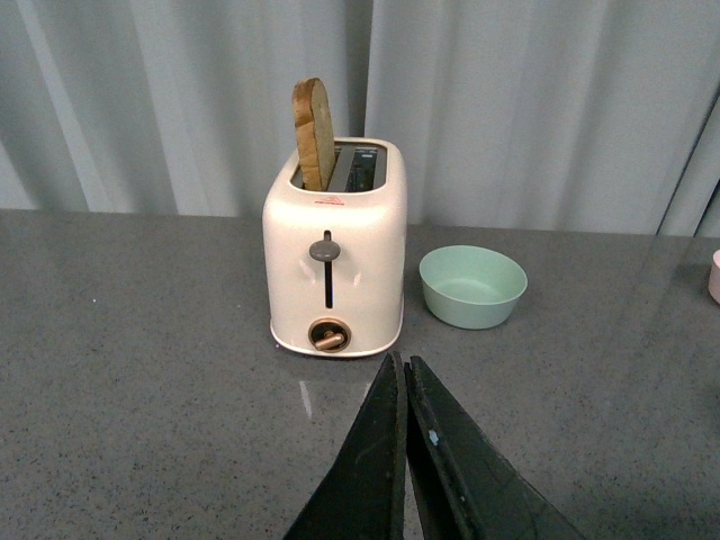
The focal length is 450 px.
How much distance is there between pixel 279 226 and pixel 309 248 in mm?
31

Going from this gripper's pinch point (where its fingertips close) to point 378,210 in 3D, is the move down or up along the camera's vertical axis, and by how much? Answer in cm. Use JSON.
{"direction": "up", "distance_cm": 7.4}

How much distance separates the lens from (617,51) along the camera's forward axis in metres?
0.561

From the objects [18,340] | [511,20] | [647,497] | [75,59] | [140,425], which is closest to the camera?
[647,497]

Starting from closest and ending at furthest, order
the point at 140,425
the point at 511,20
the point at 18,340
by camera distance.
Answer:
the point at 140,425 < the point at 18,340 < the point at 511,20

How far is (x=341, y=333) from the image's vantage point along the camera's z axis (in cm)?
40.7

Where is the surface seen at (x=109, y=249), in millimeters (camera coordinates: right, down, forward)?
(-356, -39, 635)

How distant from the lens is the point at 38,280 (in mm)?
563

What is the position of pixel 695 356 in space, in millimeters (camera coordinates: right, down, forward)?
(351, 83, 464)

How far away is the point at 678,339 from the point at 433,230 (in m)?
0.352

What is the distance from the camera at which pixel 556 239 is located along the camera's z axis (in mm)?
691

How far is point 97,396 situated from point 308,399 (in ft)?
0.628

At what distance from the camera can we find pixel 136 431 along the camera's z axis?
0.371 metres

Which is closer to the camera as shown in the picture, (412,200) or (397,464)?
(397,464)

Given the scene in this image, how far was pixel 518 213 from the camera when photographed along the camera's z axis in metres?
0.702

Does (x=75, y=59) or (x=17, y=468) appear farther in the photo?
(x=75, y=59)

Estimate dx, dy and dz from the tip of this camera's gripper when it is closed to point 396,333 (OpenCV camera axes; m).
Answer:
(0.028, 0.035, 0.341)

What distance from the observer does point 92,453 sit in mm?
352

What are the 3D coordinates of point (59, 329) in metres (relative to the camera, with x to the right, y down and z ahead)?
(-0.327, 0.057, 0.483)

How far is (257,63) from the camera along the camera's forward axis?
23.57 inches

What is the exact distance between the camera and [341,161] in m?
0.469

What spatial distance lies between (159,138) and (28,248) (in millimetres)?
242

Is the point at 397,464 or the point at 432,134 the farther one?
the point at 432,134

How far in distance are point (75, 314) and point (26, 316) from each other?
0.054m

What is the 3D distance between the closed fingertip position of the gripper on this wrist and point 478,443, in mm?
33

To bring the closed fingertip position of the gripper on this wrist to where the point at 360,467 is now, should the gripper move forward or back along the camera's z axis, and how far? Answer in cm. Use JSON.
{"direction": "back", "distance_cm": 3.7}

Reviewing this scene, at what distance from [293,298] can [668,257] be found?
570 millimetres
